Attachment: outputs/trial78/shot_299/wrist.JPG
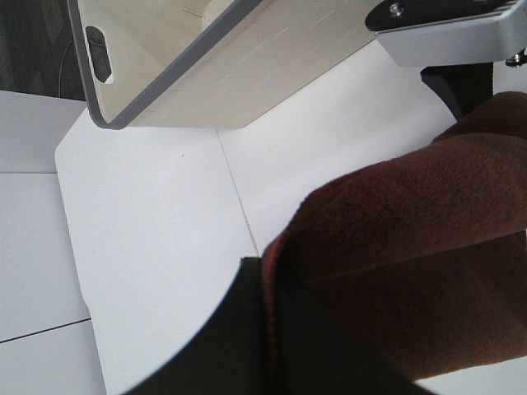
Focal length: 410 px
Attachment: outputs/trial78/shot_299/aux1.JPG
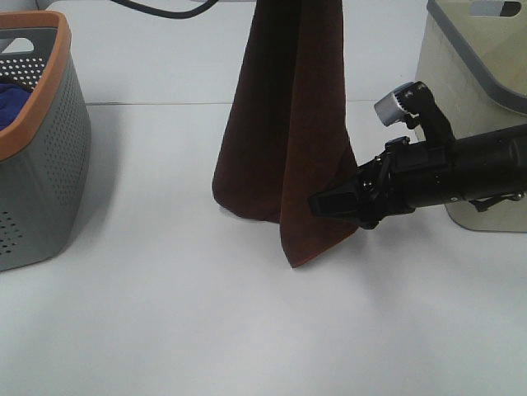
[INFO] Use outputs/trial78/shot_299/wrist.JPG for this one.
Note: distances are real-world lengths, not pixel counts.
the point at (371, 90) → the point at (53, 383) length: 0.86 metres
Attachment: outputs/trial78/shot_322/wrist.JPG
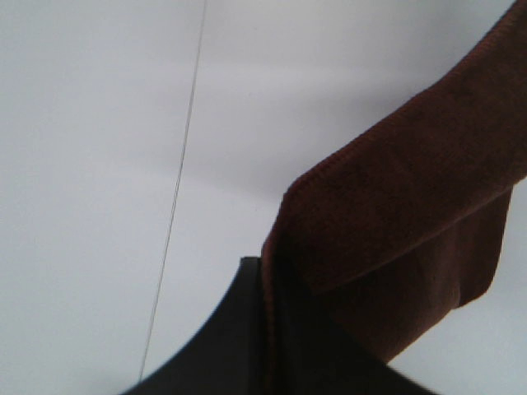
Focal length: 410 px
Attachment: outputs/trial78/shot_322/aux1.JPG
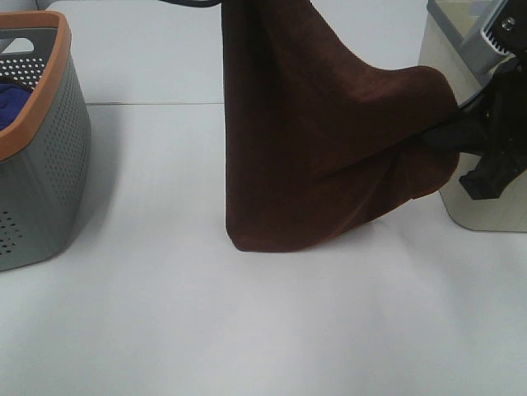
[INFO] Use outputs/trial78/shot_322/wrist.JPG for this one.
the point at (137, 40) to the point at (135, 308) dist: 0.39 metres
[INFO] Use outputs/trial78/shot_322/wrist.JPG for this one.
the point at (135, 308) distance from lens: 0.56 metres
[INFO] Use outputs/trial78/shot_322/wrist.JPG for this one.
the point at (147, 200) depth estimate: 0.57 metres
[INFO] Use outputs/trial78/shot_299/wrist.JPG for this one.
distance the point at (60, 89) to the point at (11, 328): 2.37 metres
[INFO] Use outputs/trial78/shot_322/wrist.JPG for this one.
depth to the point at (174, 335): 0.53 metres
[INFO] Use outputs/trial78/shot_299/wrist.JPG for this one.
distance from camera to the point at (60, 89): 2.84 metres
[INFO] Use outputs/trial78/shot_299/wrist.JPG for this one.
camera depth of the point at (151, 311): 0.78 metres
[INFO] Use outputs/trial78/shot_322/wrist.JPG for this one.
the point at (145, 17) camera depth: 0.61 metres
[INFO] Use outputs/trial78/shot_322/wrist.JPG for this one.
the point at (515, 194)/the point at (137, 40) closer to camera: The point at (515, 194)
